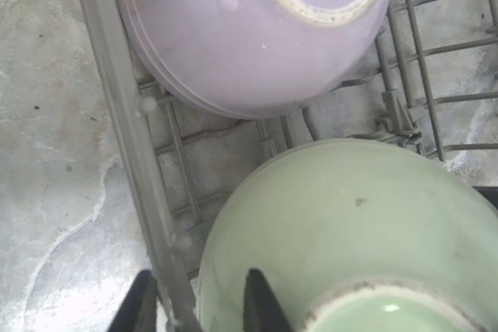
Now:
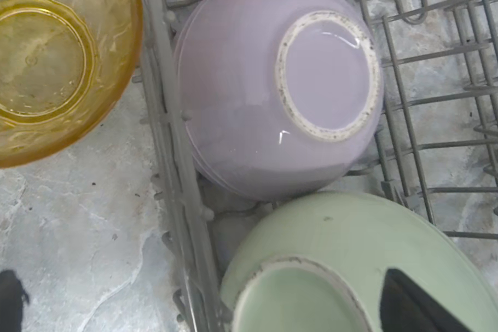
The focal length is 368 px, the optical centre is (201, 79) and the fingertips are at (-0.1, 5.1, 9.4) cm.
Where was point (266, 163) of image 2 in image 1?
[248, 70]
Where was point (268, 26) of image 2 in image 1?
out of view
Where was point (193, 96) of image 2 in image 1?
out of view
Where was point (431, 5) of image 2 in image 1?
out of view
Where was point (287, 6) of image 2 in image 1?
out of view
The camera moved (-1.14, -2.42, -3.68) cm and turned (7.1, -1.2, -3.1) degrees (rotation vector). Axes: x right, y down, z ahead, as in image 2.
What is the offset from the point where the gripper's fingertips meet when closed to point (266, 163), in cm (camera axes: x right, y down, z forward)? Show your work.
In image 1: (248, 70)
Lens distortion: small, but non-square pixels can throw off triangulation
Estimated depth ≈ 16.1 cm
Right of the camera ≈ 2.9 cm
Down from the camera ≈ 3.4 cm
Offset = (right, down, depth) - fingertips = (2.9, 3.4, 16.1) - (-0.1, 5.1, 9.4) = (3.0, -1.7, 6.7) cm
Between the fingers? no
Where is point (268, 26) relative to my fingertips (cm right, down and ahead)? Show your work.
In image 1: out of view, so can't triangulate
Estimated depth ≈ 15.2 cm
Right of the camera ≈ 2.8 cm
Down from the camera ≈ -2.0 cm
Offset = (right, down, depth) - fingertips = (2.8, -2.0, 15.2) - (-0.1, 5.1, 9.4) = (2.9, -7.1, 5.8) cm
Between the fingers? no
